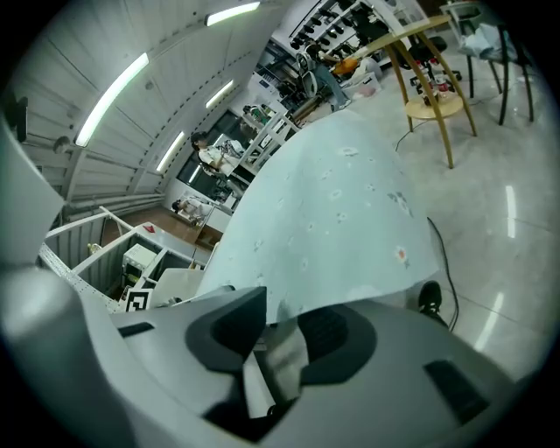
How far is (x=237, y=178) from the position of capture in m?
1.78

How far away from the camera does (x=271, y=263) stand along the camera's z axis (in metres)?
0.18

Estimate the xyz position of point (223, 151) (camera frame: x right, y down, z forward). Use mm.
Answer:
(-743, -927, 1542)

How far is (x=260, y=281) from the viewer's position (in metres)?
0.18

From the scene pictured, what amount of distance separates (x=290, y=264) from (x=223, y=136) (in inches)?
223.21

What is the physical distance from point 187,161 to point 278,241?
5.65 meters

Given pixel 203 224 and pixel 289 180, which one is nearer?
pixel 289 180

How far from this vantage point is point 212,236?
2619mm

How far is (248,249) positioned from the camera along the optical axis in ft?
0.83

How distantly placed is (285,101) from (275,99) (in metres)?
0.49

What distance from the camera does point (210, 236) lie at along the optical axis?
263.1 cm

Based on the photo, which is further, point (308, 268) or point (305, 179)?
point (305, 179)

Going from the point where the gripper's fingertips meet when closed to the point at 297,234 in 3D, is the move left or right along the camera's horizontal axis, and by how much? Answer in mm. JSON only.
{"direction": "right", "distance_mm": 31}

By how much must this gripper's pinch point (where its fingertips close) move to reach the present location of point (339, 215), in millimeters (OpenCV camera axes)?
(72, -60, 32)

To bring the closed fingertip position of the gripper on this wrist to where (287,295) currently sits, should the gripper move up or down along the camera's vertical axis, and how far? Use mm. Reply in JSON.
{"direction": "down", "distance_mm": 28}

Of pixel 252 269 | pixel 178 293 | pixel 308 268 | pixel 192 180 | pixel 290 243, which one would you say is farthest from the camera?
pixel 192 180

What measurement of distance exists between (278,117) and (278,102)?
15.559ft

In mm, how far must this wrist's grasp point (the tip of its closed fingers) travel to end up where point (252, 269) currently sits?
111

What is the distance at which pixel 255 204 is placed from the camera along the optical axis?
36.0cm

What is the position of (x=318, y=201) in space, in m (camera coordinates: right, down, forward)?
(0.053, -0.027, 0.172)

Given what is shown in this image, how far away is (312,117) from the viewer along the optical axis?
291.8 cm

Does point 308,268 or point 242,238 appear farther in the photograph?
point 242,238

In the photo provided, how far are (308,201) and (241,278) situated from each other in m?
0.17

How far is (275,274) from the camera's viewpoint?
0.17 meters

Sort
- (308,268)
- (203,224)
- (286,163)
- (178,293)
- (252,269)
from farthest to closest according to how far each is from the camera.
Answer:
(203,224)
(178,293)
(286,163)
(252,269)
(308,268)

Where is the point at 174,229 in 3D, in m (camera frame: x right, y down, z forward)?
(-2.885, 0.210, 3.050)

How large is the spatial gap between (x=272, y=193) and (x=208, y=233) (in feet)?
8.70
